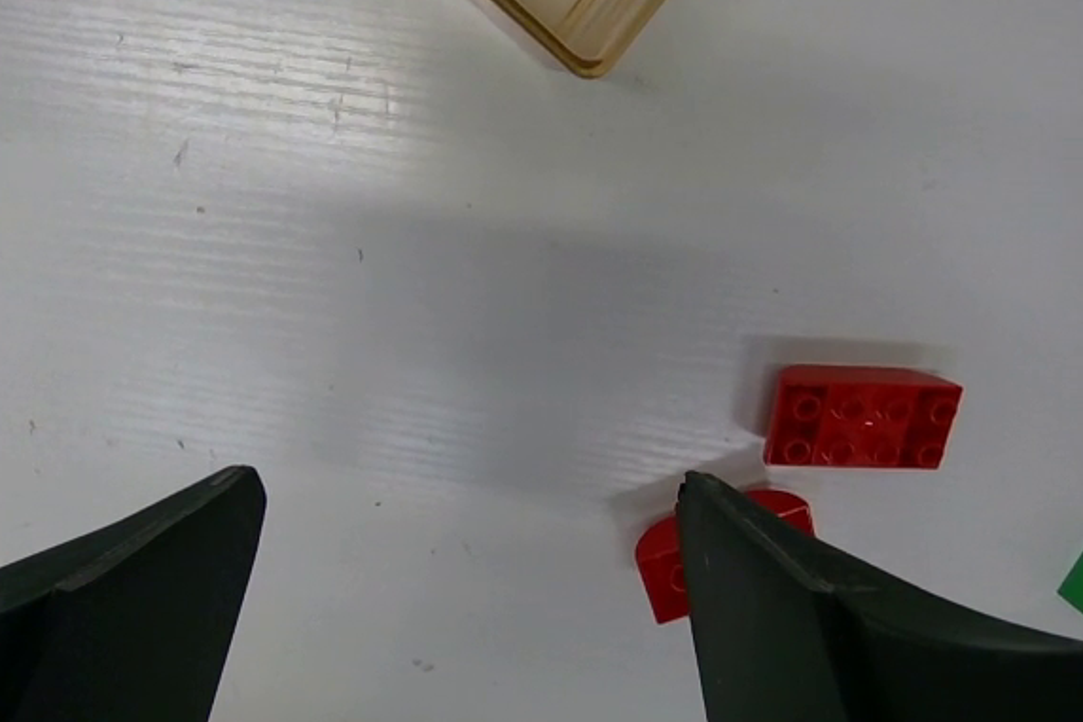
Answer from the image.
Determine the physical width of the red lego at column 837, row 414. No need to be exact.
3 centimetres
How long is the red lego at column 837, row 414, measured along its longest visible side? No need to be exact.
6 centimetres
